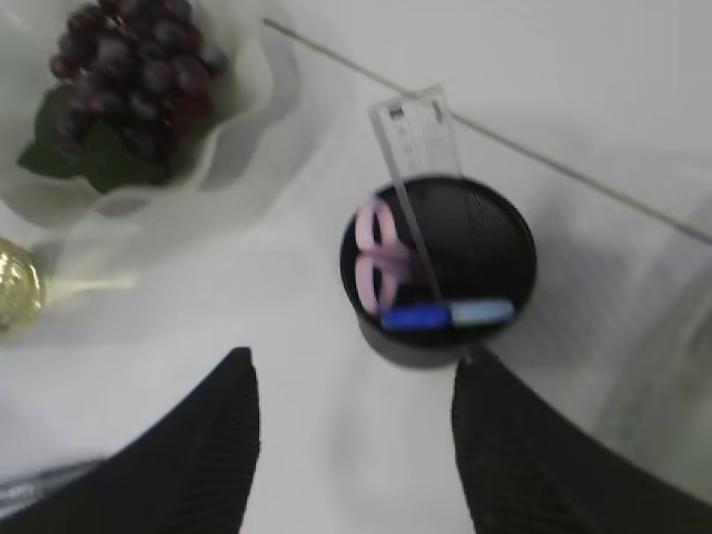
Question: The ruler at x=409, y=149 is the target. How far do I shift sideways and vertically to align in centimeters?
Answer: 2.5 centimetres right and 1.7 centimetres up.

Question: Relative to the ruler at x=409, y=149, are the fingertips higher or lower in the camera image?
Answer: Lower.

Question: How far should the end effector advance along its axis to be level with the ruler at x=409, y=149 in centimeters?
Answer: Approx. 11.8 centimetres.

